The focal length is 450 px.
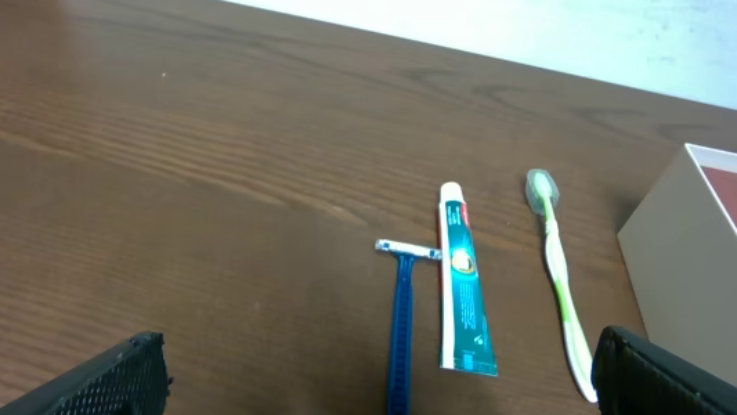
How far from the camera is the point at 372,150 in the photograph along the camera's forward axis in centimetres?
39.5

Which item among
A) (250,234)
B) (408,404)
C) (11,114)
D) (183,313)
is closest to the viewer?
(408,404)

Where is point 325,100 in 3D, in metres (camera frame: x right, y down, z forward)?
(-0.043, -0.107, 0.445)

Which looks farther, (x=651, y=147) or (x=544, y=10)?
(x=544, y=10)

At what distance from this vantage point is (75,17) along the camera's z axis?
0.50m

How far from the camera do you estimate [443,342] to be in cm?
25.9

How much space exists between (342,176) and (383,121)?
3.78 inches

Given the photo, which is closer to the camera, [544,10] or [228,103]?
[228,103]

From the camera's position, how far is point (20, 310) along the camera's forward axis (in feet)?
0.80

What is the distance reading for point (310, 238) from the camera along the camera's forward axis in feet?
1.02

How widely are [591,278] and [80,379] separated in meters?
0.32

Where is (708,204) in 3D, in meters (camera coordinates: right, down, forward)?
(0.195, -0.002, 0.254)

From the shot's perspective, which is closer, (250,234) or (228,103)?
(250,234)

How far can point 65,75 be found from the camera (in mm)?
415

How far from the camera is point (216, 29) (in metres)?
0.53

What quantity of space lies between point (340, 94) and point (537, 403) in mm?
329

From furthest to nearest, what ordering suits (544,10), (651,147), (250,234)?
(544,10) → (651,147) → (250,234)

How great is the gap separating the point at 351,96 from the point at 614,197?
0.872 feet

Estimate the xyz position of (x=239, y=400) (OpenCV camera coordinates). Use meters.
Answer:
(-0.065, 0.097, 0.227)

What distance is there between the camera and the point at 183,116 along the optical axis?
1.287 ft

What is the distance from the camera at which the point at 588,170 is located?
419 millimetres

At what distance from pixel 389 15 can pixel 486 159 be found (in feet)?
0.90

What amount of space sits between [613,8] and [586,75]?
8.5cm
